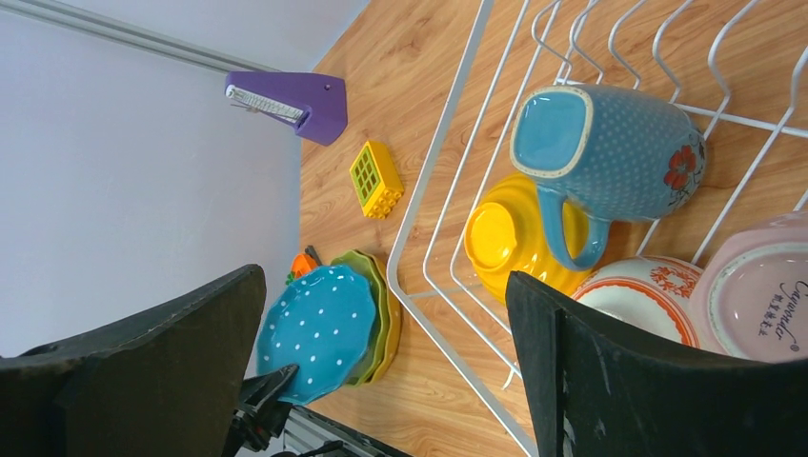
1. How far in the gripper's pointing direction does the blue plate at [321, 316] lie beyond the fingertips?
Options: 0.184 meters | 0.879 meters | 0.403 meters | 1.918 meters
0.184 meters
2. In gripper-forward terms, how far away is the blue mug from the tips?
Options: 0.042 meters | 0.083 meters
0.083 meters
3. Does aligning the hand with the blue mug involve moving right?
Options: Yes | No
Yes
